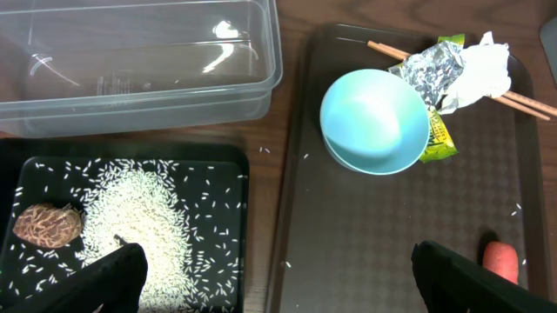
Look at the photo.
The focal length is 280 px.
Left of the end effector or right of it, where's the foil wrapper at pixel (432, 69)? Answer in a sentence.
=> Horizontally, the foil wrapper at pixel (432, 69) is offset from the gripper to the right.
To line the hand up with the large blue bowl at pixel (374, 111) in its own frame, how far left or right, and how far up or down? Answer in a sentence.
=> Aligning the claw with the large blue bowl at pixel (374, 111) in the tool frame takes 115mm right and 30mm down.
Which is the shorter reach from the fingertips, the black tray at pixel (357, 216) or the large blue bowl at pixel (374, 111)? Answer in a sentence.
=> Between the black tray at pixel (357, 216) and the large blue bowl at pixel (374, 111), the closer to the fingers is the black tray.
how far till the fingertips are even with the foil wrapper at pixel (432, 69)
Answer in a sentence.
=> Depth-wise, along the approach, the foil wrapper at pixel (432, 69) lies in front of the fingers by 267mm.
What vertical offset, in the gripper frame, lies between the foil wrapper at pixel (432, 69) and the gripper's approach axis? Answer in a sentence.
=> In the tool frame, the up-or-down offset from the tool line to the foil wrapper at pixel (432, 69) is 21mm up.
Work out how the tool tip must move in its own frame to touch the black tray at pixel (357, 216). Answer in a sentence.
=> Measured from the fingertips in gripper coordinates, the black tray at pixel (357, 216) lies 87mm right, 130mm down and 188mm forward.
